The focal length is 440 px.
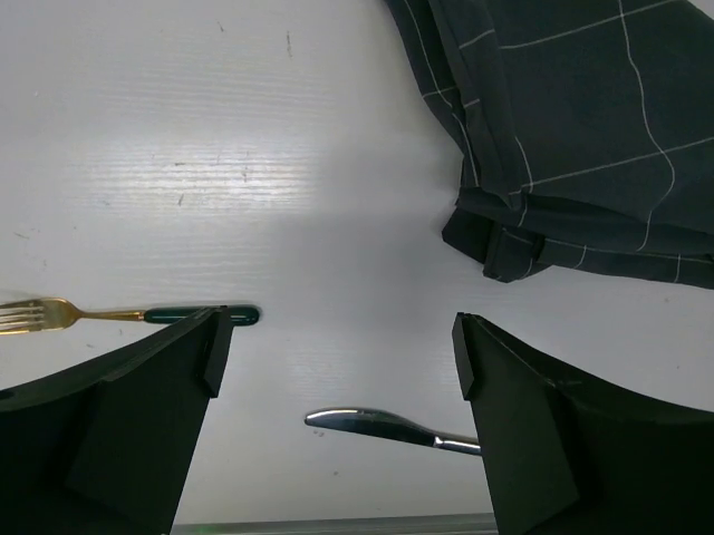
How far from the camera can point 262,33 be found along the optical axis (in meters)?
0.296

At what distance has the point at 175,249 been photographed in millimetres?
321

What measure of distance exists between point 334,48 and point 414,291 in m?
0.183

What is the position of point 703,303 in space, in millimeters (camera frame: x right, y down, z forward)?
(288, 27, 360)

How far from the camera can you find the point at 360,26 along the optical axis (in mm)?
298

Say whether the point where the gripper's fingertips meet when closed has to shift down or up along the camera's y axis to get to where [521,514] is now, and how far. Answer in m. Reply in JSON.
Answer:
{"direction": "down", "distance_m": 0.036}

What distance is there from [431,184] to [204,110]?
0.168m

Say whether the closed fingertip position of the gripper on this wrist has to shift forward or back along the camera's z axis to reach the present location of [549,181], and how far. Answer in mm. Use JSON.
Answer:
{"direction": "forward", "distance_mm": 103}

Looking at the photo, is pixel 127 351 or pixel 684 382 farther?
pixel 684 382

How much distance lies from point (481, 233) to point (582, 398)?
0.833 feet

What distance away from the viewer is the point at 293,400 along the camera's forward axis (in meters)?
0.352

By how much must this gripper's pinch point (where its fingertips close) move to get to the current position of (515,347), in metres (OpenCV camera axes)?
(0.046, 0.002, -0.040)

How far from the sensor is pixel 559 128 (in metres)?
0.260

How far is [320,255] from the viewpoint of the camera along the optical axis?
12.87 inches

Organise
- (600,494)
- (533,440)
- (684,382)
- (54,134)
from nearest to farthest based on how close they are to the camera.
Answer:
(600,494)
(533,440)
(54,134)
(684,382)

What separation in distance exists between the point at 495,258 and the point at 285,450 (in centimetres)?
22.8

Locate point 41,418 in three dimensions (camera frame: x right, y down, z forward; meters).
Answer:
(-0.049, 0.023, 0.067)

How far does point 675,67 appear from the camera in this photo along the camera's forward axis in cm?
27.1

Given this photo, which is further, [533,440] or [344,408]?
[344,408]

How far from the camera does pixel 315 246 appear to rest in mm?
325

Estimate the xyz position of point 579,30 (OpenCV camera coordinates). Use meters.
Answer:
(0.138, -0.149, 0.268)

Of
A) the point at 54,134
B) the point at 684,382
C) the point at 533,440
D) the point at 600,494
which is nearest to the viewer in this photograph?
the point at 600,494

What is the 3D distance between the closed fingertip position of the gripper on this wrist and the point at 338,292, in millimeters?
186

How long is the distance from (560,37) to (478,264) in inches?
6.25

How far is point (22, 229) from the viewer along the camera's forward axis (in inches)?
12.23

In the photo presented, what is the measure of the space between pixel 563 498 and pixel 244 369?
29.8 cm

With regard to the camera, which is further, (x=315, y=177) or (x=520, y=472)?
(x=315, y=177)
